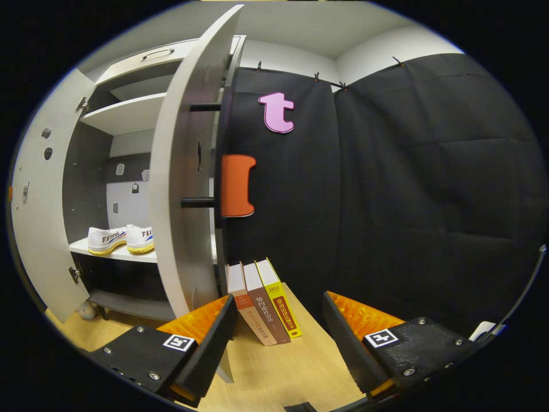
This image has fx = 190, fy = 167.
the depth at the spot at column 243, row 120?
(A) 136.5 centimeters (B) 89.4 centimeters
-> B
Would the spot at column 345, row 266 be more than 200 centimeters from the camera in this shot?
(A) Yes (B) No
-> B
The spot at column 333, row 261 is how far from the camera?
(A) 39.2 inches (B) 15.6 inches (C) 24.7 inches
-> A
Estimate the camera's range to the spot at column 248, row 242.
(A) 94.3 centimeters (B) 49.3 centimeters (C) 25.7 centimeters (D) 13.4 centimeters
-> A
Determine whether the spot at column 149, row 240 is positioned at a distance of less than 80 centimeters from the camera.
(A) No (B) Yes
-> B
